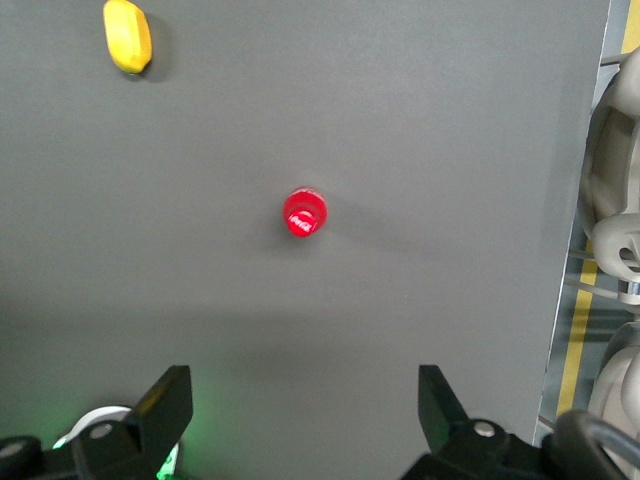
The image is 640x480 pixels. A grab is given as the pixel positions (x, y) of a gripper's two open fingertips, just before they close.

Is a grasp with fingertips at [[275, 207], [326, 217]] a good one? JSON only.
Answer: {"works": true}

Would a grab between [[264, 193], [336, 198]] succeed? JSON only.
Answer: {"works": false, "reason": "slips"}

